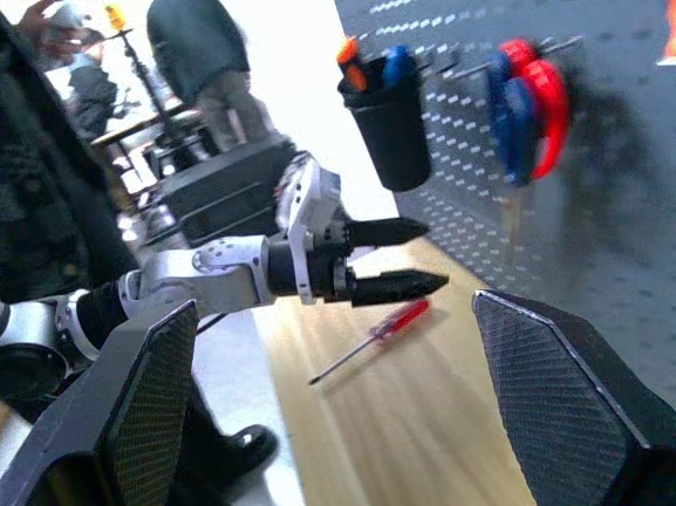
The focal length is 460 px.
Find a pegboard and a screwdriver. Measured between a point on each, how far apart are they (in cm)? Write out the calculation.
Pegboard: at (625, 272), depth ≈ 30.9 cm
Screwdriver: at (401, 319), depth ≈ 55.4 cm
Difference across the image ≈ 10.9 cm
Depth difference = 55.4 - 30.9 = 24.5 cm
Distance = √(difference across the image² + depth difference²) = √(10.9² + 24.5²) = 26.8 cm
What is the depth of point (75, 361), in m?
0.408
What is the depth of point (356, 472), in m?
0.427
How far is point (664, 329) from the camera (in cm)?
30.6
